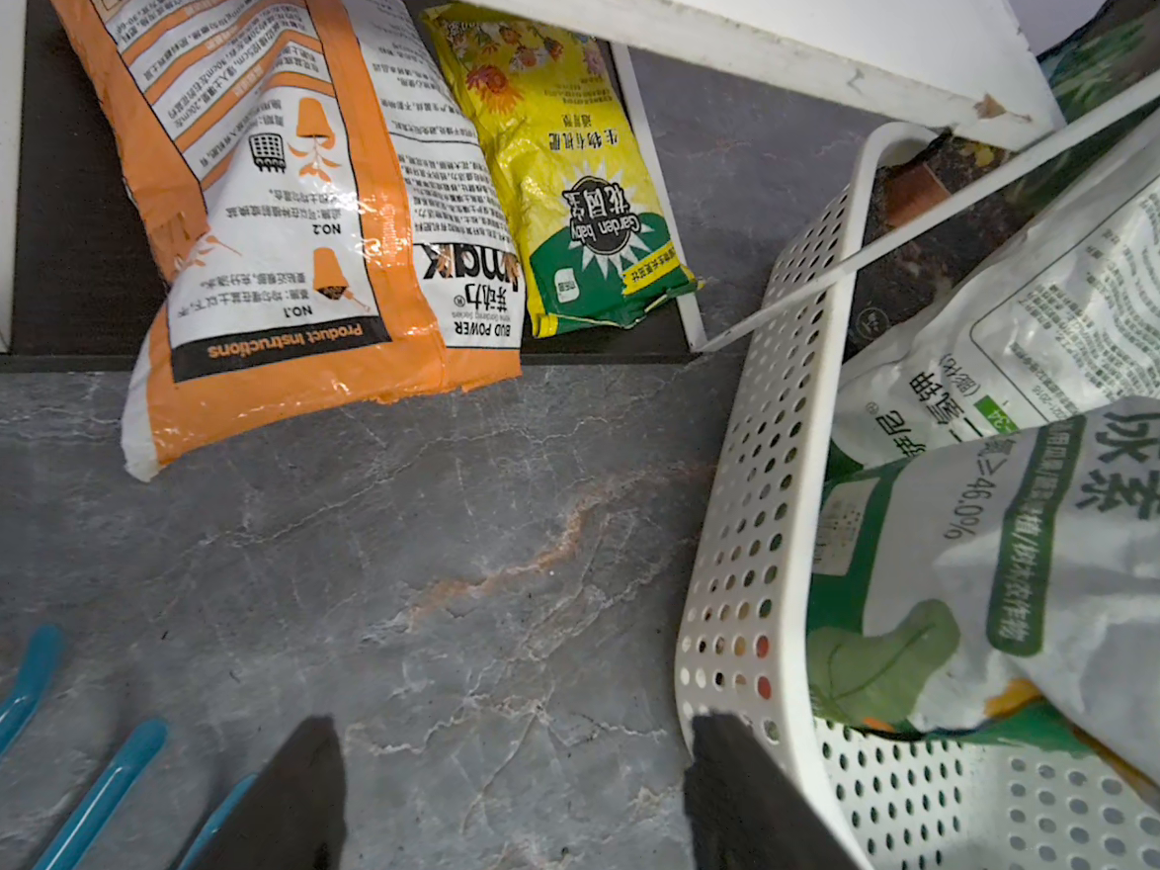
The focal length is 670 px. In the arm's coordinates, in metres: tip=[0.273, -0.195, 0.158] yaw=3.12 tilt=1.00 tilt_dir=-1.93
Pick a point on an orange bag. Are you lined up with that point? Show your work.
Orange bag: pixel (300, 155)
Going straight down, the gripper lands at: (298, 734)
Offset right in the image: about -0.035 m
Offset up in the image: about 0.139 m
Image right, in the arm's axes = (cos(yaw), sin(yaw)) = (cos(3.12), sin(3.12)) = (-1.000, 0.022)
Image up, in the arm's axes = (-sin(yaw), cos(yaw)) = (-0.022, -1.000)
Move = offset right * image right + offset up * image up = -0.035 * (-1.000, 0.022) + 0.139 * (-0.022, -1.000) = (0.032, -0.140) m
Target = tip + move = (0.273, -0.195) + (0.032, -0.140) = (0.305, -0.335) m
Distance to move = sqrt(0.032^2 + (-0.140)^2) = 0.144 m
Lined up (within 0.02 m)? 0.144 >= 0.02, so no
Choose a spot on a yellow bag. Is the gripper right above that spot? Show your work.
Yellow bag: pixel (525, 73)
Going straight down, the gripper lands at: (298, 734)
Offset right in the image: about 0.050 m
Offset up in the image: about 0.236 m
Image right, in the arm's axes = (cos(yaw), sin(yaw)) = (cos(3.12), sin(3.12)) = (-1.000, 0.022)
Image up, in the arm's axes = (-sin(yaw), cos(yaw)) = (-0.022, -1.000)
Move = offset right * image right + offset up * image up = 0.050 * (-1.000, 0.022) + 0.236 * (-0.022, -1.000) = (-0.055, -0.235) m
Target = tip + move = (0.273, -0.195) + (-0.055, -0.235) = (0.218, -0.430) m
Distance to move = sqrt((-0.055)^2 + (-0.235)^2) = 0.241 m
Lined up (within 0.02 m)? 0.241 >= 0.02, so no
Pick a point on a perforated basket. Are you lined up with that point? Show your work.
Perforated basket: pixel (1012, 847)
Going straight down, the gripper lands at: (298, 734)
Offset right in the image: about 0.327 m
Offset up in the image: about -0.047 m
Image right, in the arm's axes = (cos(yaw), sin(yaw)) = (cos(3.12), sin(3.12)) = (-1.000, 0.022)
Image up, in the arm's axes = (-sin(yaw), cos(yaw)) = (-0.022, -1.000)
Move = offset right * image right + offset up * image up = 0.327 * (-1.000, 0.022) + (-0.047) * (-0.022, -1.000) = (-0.326, 0.054) m
Target = tip + move = (0.273, -0.195) + (-0.326, 0.054) = (-0.053, -0.141) m
Distance to move = sqrt((-0.326)^2 + 0.054^2) = 0.330 m
Lined up (within 0.02 m)? 0.330 >= 0.02, so no
